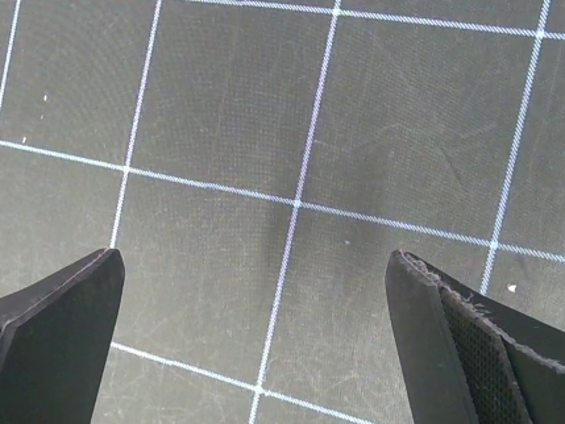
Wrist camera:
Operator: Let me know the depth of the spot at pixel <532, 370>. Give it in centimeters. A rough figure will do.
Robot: 7
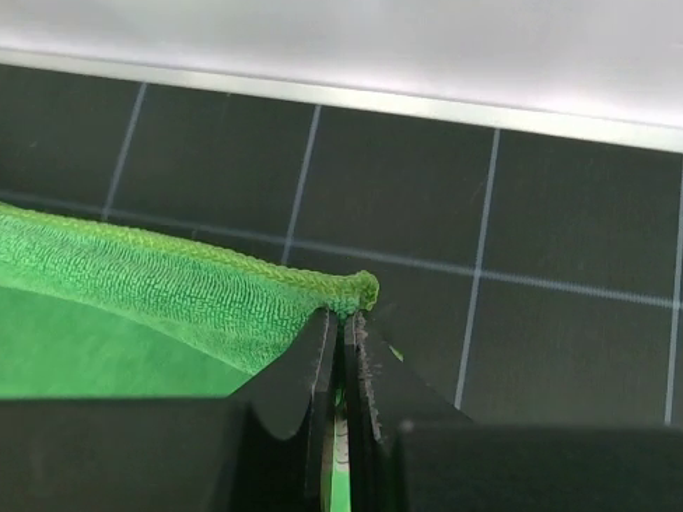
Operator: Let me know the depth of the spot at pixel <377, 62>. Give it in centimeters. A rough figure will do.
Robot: 30
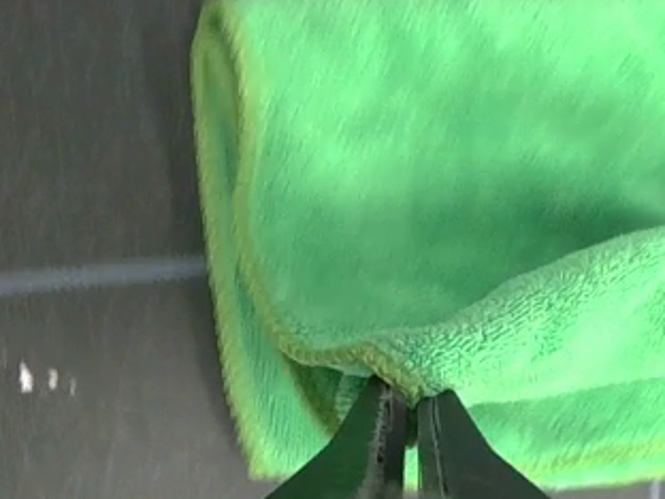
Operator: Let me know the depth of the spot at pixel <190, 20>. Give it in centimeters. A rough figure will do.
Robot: 20
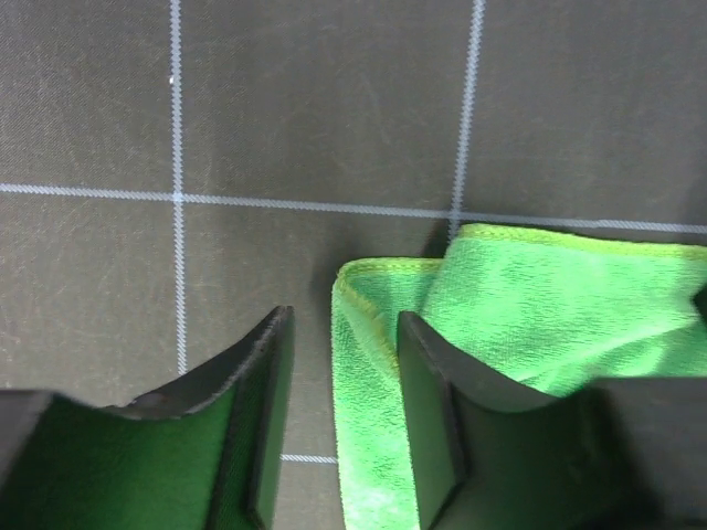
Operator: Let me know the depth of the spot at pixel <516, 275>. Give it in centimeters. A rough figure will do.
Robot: 16
